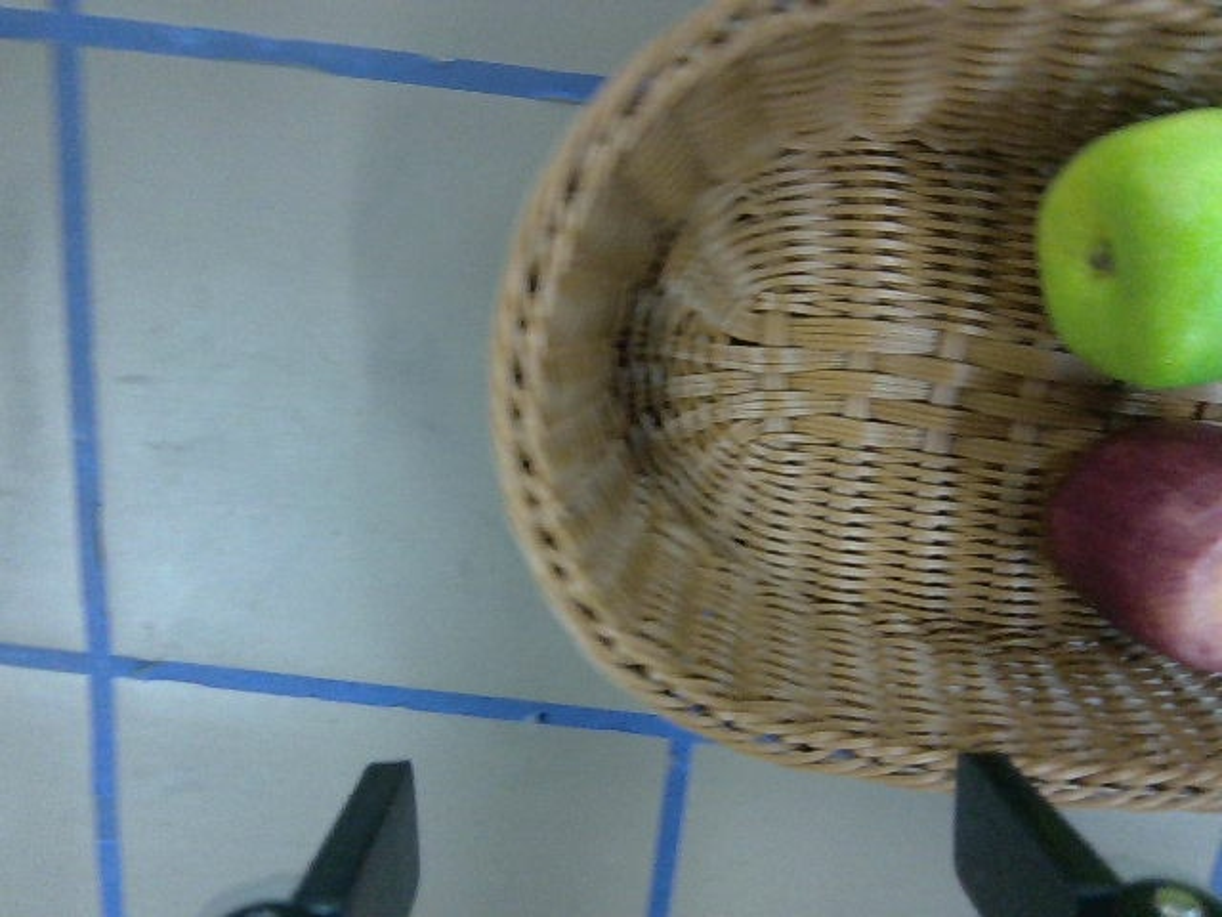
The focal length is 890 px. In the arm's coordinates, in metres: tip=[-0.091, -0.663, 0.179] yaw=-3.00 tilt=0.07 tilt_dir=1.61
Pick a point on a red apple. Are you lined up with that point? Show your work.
Red apple: at (1135, 514)
Where the gripper would land: (652, 547)
Gap right in the image ~ 0.151 m
Gap up in the image ~ 0.015 m
Image right, in the arm's axes = (cos(yaw), sin(yaw)) = (cos(-3.00), sin(-3.00)) = (-0.990, -0.141)
Image up, in the arm's axes = (-sin(yaw), cos(yaw)) = (0.141, -0.990)
Move = gap right * image right + gap up * image up = 0.151 * (-0.990, -0.141) + 0.015 * (0.141, -0.990) = (-0.147, -0.036) m
New position = tip + move = (-0.091, -0.663) + (-0.147, -0.036) = (-0.238, -0.699) m
Length of the move = sqrt((-0.147)**2 + (-0.036)**2) = 0.151 m
Lined up (within 0.02 m)? 0.151 >= 0.02, so no
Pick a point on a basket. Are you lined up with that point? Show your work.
Basket: at (791, 405)
Where the gripper would land: (652, 547)
Gap right in the image ~ 0.051 m
Gap up in the image ~ 0.046 m
Image right, in the arm's axes = (cos(yaw), sin(yaw)) = (cos(-3.00), sin(-3.00)) = (-0.990, -0.141)
Image up, in the arm's axes = (-sin(yaw), cos(yaw)) = (0.141, -0.990)
Move = gap right * image right + gap up * image up = 0.051 * (-0.990, -0.141) + 0.046 * (0.141, -0.990) = (-0.044, -0.053) m
New position = tip + move = (-0.091, -0.663) + (-0.044, -0.053) = (-0.135, -0.716) m
Length of the move = sqrt((-0.044)**2 + (-0.053)**2) = 0.069 m
Lined up (within 0.02 m)? 0.069 >= 0.02, so no
